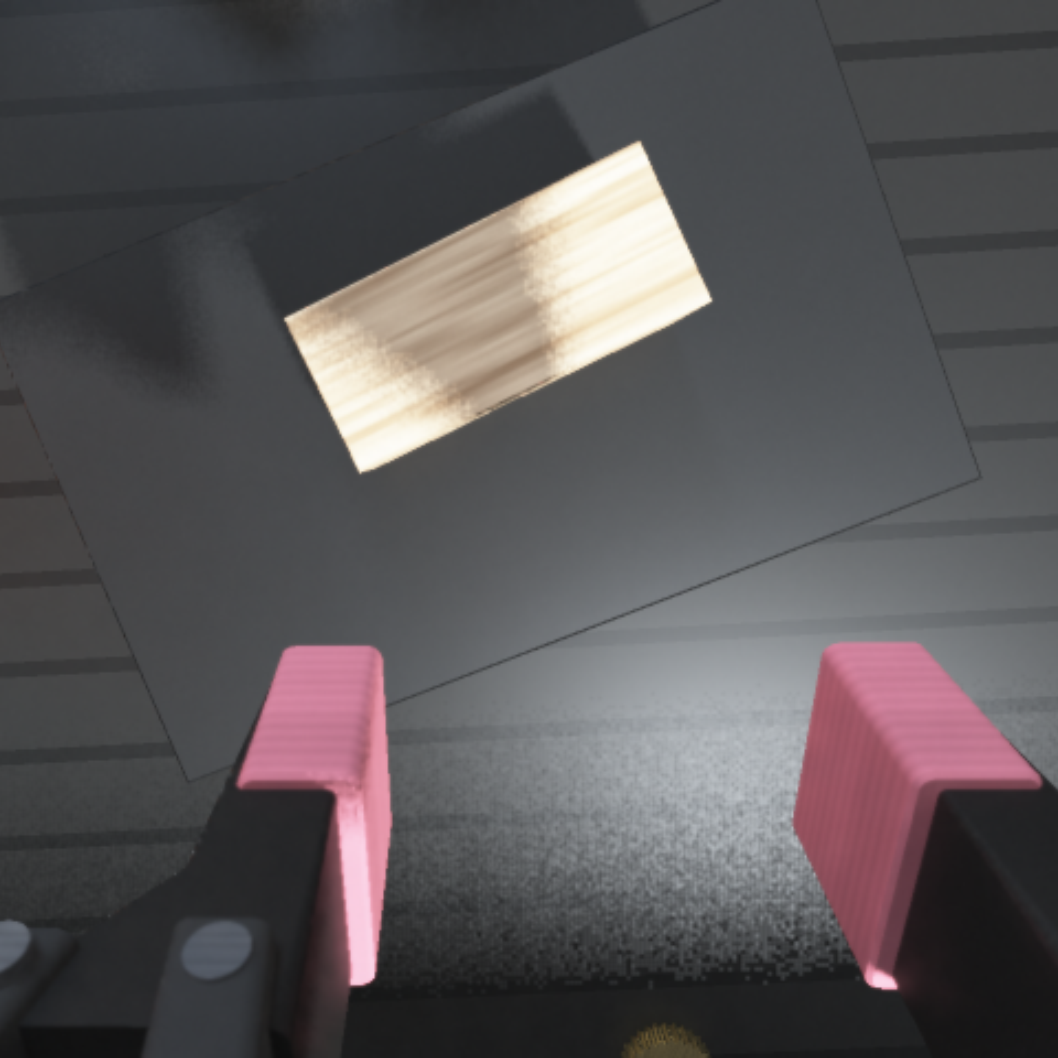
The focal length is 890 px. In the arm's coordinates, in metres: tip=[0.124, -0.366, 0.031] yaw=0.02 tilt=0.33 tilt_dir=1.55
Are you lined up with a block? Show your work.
Block: pixel (499, 309)
Going straight down, the gripper lands at: (527, 600)
Error right in the image ≈ -0.008 m
Error up in the image ≈ 0.058 m
Image right, in the arm's axes = (cos(yaw), sin(yaw)) = (cos(0.02), sin(0.02)) = (1.000, 0.020)
Image up, in the arm's axes = (-sin(yaw), cos(yaw)) = (-0.020, 1.000)
Move = error right · image right + error up · image up = -0.008 · (1.000, 0.020) + 0.058 · (-0.020, 1.000) = (-0.009, 0.058) m
New position = tip + move = (0.124, -0.366) + (-0.009, 0.058) = (0.115, -0.308) m
Length of the move = √((-0.009)² + 0.058²) = 0.059 m
Lined up (within 0.02 m)? 0.059 ≥ 0.02, so no
